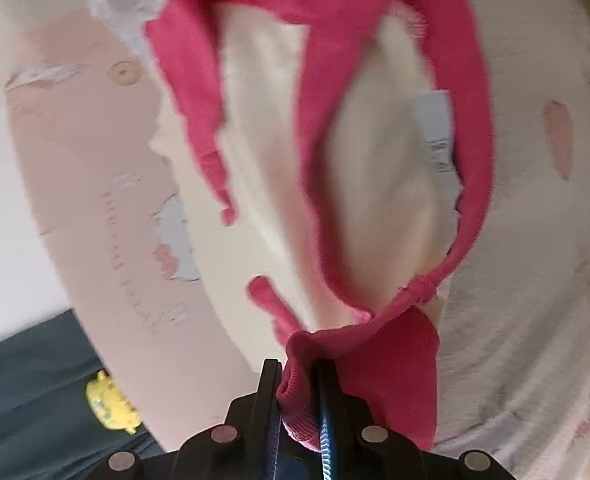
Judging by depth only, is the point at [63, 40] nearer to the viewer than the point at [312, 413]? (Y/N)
N
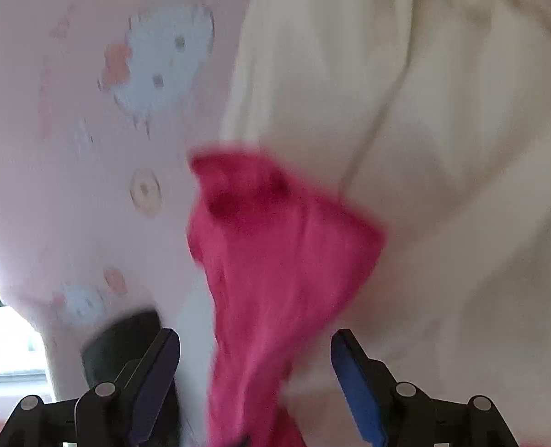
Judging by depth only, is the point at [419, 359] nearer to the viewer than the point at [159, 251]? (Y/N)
Y
